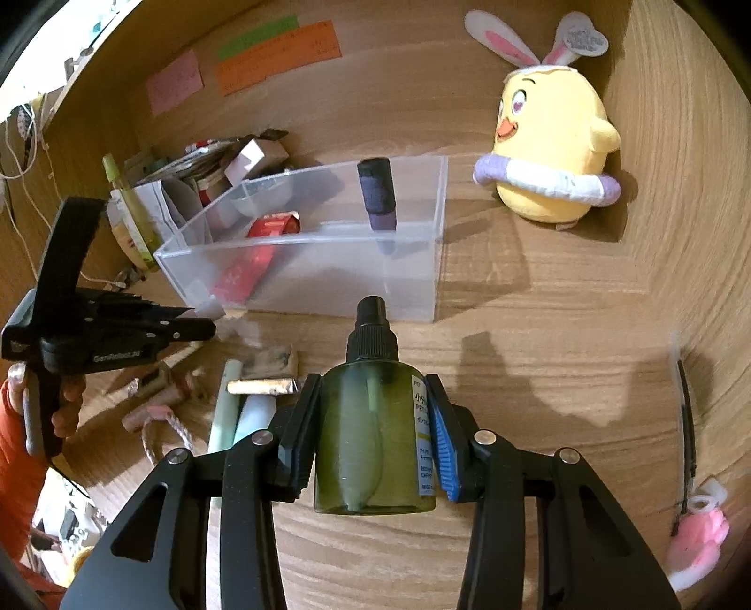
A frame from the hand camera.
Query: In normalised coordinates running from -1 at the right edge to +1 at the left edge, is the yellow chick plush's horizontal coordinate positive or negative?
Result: negative
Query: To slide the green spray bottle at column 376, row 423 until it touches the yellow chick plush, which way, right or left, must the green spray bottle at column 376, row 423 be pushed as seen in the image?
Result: right
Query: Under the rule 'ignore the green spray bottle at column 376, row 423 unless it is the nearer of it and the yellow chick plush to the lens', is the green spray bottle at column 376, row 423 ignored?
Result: no
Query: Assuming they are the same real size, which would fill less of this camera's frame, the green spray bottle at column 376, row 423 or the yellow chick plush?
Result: the yellow chick plush
